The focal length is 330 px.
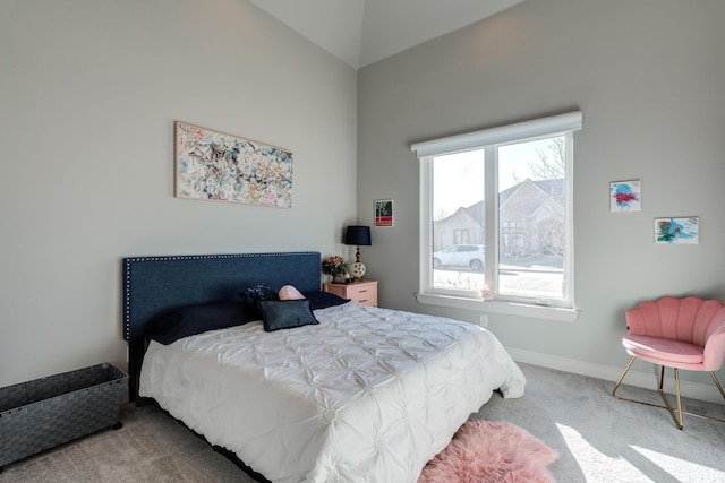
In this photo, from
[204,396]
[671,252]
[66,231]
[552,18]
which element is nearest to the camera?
[204,396]

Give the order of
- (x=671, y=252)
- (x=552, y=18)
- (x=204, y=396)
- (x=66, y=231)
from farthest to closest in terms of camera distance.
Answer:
(x=552, y=18) → (x=671, y=252) → (x=66, y=231) → (x=204, y=396)

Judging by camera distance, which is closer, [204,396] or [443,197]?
[204,396]

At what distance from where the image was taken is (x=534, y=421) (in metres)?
2.20

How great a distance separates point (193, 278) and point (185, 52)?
1.91 m

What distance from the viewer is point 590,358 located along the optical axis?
295 centimetres

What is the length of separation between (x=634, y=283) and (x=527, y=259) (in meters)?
0.85

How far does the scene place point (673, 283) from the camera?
263cm

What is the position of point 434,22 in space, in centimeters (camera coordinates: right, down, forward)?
(81, -247, 372)

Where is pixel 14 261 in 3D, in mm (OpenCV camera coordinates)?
(-2122, 124, 2016)

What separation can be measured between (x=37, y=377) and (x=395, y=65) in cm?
447

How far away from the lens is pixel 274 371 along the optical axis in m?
1.67

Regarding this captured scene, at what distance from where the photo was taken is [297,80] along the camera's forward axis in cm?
377

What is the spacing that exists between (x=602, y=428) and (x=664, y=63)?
2803mm

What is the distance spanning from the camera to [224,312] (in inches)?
100

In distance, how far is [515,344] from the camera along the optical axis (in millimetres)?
3324

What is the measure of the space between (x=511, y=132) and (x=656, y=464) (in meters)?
2.73

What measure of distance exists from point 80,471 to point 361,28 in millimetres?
4854

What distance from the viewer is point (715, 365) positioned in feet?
6.80

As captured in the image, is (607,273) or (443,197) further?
(443,197)

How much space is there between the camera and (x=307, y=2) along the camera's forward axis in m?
3.60

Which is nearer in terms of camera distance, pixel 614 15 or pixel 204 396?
pixel 204 396

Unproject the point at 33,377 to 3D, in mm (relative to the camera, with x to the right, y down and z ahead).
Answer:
(-2080, 859, 2092)
